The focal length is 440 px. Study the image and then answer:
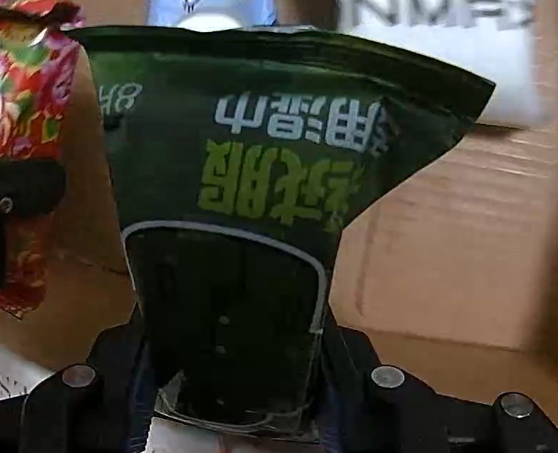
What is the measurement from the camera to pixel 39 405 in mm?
64

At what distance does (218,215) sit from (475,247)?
6.28 inches

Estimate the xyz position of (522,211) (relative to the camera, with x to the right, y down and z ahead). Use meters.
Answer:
(0.116, -0.004, 0.186)

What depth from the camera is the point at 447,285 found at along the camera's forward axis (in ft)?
0.659

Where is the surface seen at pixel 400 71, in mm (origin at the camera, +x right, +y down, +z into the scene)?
(20, -24, 66)

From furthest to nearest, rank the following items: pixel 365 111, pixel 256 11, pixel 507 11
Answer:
1. pixel 256 11
2. pixel 507 11
3. pixel 365 111

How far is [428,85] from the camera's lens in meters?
0.068

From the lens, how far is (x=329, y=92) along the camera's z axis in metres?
0.066

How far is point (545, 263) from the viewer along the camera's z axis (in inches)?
7.43

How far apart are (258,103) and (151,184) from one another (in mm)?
23

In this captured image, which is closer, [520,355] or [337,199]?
[337,199]

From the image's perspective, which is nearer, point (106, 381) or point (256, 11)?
point (106, 381)

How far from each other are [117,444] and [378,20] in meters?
0.149

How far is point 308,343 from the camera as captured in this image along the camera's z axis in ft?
0.271

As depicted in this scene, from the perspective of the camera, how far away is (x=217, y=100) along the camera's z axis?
68mm

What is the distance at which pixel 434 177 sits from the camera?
0.193 metres

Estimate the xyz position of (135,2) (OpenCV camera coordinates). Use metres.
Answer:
(-0.076, -0.120, 0.206)

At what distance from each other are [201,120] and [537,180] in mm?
176

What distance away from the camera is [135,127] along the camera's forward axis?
0.071 metres

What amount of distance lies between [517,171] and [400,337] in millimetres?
97

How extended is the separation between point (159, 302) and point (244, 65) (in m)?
0.047

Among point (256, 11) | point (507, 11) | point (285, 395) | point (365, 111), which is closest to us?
point (365, 111)
